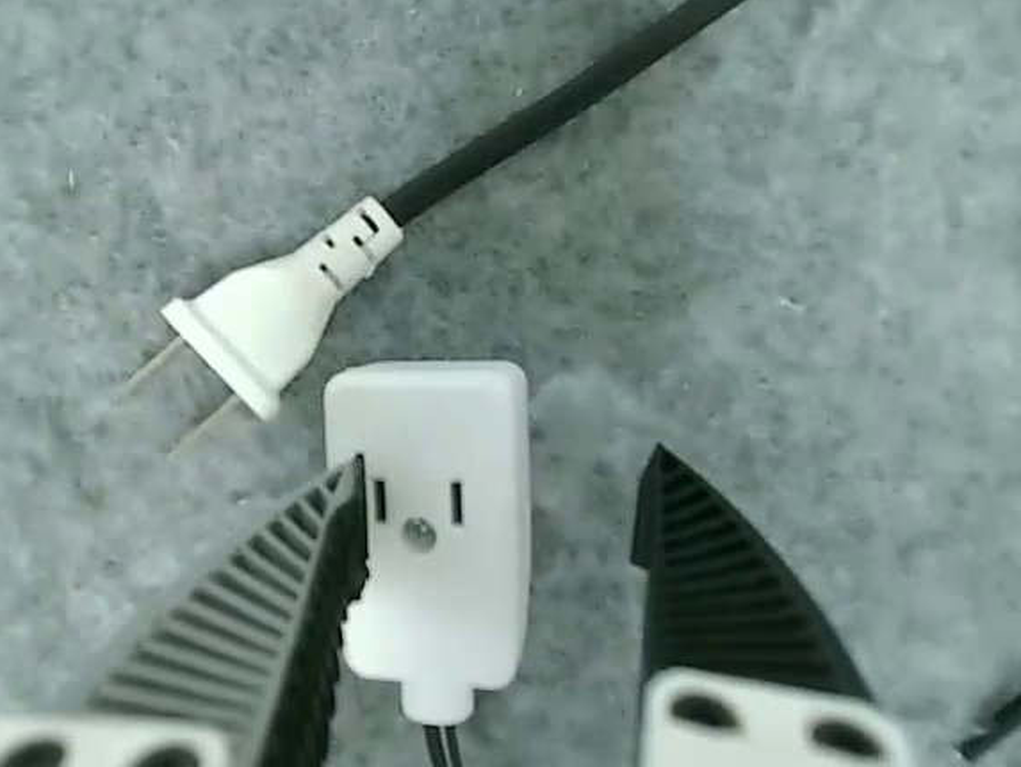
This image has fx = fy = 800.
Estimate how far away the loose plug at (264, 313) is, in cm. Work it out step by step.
Physical size ≈ 1.9 cm
Endpoints: (241, 270), (297, 376)
Apparent size = √((297 - 241)² + (376 - 270)²) = 120 px
Distance = focal length × physical size / apparent size = 800 × 1.9 / 120 = 12.7 cm
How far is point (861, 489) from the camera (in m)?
0.149
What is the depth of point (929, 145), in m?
0.145
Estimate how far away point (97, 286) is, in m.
0.132
